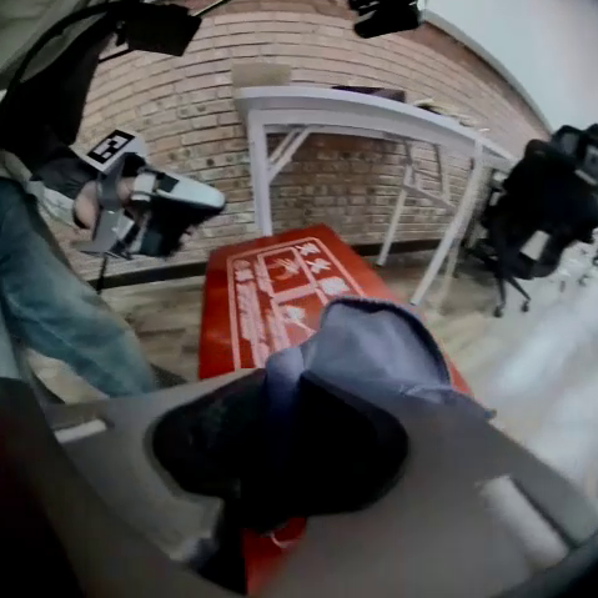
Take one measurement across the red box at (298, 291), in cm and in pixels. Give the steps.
Physical size ≈ 18.8 cm
Opposite edges: (201, 316), (375, 273)
Apparent size = √((375 − 201)² + (316 − 273)²) = 179 px
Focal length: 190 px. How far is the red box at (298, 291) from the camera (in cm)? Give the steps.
Depth = focal length × physical size ÷ apparent size = 190 × 18.8 ÷ 179 = 20.0 cm
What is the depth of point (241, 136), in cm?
70.5
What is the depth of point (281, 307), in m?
0.17
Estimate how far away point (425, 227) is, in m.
1.17
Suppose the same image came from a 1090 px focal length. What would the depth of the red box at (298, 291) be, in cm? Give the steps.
Depth = focal length × physical size ÷ apparent size = 1090 × 18.8 ÷ 179 = 114.5 cm
